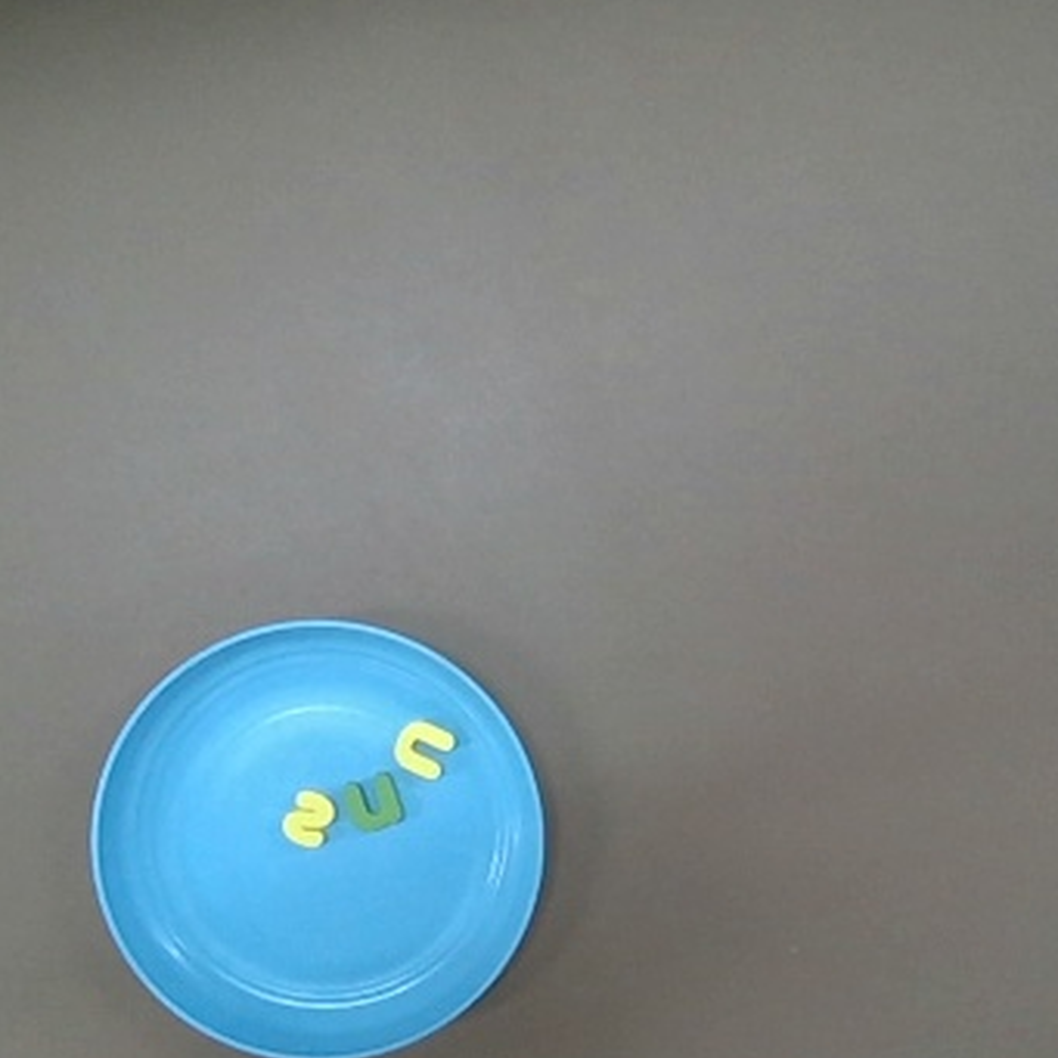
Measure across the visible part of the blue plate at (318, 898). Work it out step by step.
Actual size: about 19.8 cm
Edge pixels: (94, 840), (541, 840)
Size in pixels = 541 - 94 = 447 px
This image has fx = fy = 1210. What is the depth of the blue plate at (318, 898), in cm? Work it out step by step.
Distance from the camera = focal length * actual size / size in pixels = 1210 * 19.8 / 447 = 53.6 cm
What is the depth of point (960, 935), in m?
0.58
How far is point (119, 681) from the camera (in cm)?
54.3
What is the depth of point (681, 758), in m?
0.56
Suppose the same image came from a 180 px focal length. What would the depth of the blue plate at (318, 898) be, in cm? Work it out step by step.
Distance from the camera = focal length * actual size / size in pixels = 180 * 19.8 / 447 = 8.0 cm
